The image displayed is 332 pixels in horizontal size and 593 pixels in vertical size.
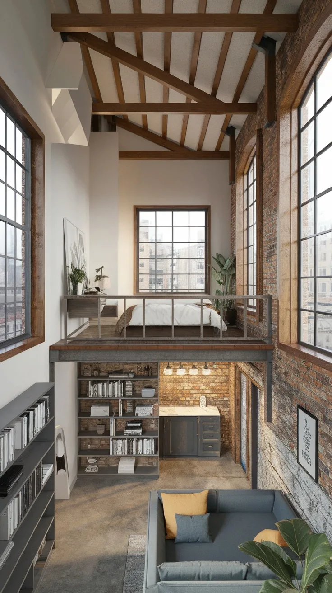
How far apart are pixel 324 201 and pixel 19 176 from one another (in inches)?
119

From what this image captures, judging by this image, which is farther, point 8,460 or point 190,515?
point 190,515

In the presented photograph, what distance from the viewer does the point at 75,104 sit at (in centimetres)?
507

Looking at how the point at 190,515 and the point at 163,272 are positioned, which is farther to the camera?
the point at 163,272

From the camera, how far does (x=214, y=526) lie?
182 inches

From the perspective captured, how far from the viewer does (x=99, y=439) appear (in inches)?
282

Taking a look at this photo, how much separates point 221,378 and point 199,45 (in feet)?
19.7

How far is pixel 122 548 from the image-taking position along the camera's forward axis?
4.83m

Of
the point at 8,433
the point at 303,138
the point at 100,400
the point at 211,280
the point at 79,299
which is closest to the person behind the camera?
the point at 8,433

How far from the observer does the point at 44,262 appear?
4.50 m

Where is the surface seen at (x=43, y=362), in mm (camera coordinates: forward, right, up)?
(4680, -1439, -771)

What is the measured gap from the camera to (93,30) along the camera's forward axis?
14.8 ft

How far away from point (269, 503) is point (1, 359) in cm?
351

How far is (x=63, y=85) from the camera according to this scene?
15.2 feet

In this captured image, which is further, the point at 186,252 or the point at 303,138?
the point at 186,252

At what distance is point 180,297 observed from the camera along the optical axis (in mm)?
5176

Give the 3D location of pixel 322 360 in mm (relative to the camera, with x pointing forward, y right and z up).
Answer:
(3363, 1320, -539)

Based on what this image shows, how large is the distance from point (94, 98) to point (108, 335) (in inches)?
178

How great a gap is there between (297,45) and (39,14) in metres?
2.76

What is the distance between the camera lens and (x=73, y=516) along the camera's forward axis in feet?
18.1

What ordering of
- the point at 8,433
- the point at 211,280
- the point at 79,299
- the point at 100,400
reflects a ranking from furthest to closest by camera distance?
the point at 211,280 > the point at 100,400 > the point at 79,299 > the point at 8,433

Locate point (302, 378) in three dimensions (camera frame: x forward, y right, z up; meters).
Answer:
(3.91, 1.34, -0.80)

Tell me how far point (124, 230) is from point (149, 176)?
131 centimetres
